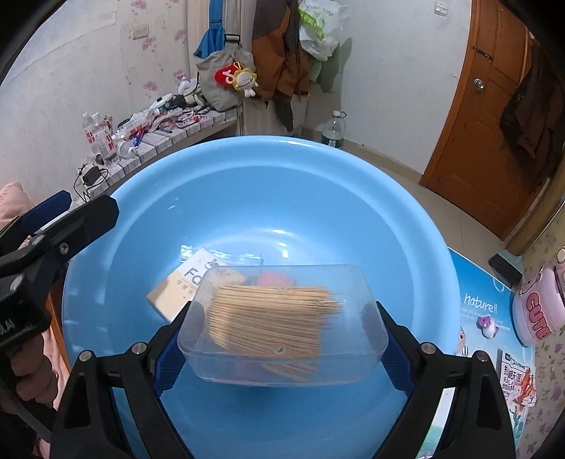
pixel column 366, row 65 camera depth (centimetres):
95.5
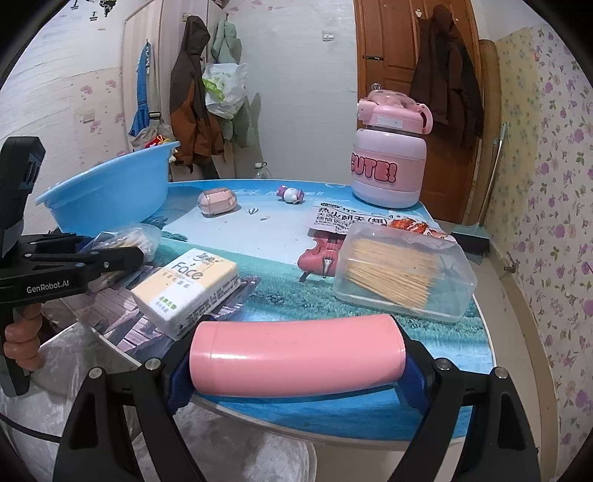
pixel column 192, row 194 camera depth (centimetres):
34.5
